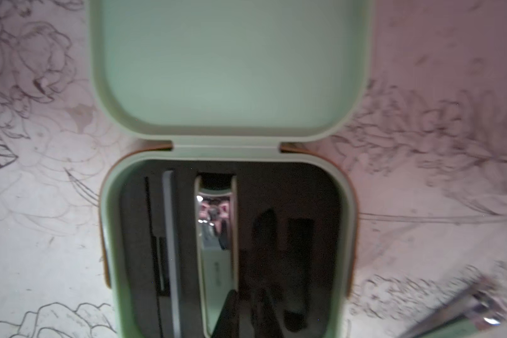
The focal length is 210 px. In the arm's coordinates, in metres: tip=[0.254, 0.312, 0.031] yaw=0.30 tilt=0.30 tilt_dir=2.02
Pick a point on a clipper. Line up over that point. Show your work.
Clipper: pixel (217, 258)
Where the gripper would land: (249, 290)
Gap right in the image: about -0.014 m
Gap up in the image: about 0.018 m
Image right, in the arm's axes = (cos(yaw), sin(yaw)) = (cos(0.30), sin(0.30)) = (0.955, 0.296)
Image up, in the arm's axes = (-sin(yaw), cos(yaw)) = (-0.296, 0.955)
Move = gap right * image right + gap up * image up = -0.014 * (0.955, 0.296) + 0.018 * (-0.296, 0.955) = (-0.019, 0.013) m
Target = tip + move = (0.254, 0.312) + (-0.019, 0.013) = (0.235, 0.325) m
Distance to move = sqrt((-0.019)^2 + 0.013^2) = 0.023 m
Lined up already (within 0.02 m)? 0.023 >= 0.02, so no
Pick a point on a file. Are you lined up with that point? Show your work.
File: pixel (173, 258)
Where the gripper would land: (249, 290)
Gap right in the image: about -0.035 m
Gap up in the image: about 0.017 m
Image right, in the arm's axes = (cos(yaw), sin(yaw)) = (cos(0.30), sin(0.30)) = (0.955, 0.296)
Image up, in the arm's axes = (-sin(yaw), cos(yaw)) = (-0.296, 0.955)
Move = gap right * image right + gap up * image up = -0.035 * (0.955, 0.296) + 0.017 * (-0.296, 0.955) = (-0.038, 0.006) m
Target = tip + move = (0.254, 0.312) + (-0.038, 0.006) = (0.216, 0.318) m
Distance to move = sqrt((-0.038)^2 + 0.006^2) = 0.038 m
Lined up (within 0.02 m)? 0.038 >= 0.02, so no
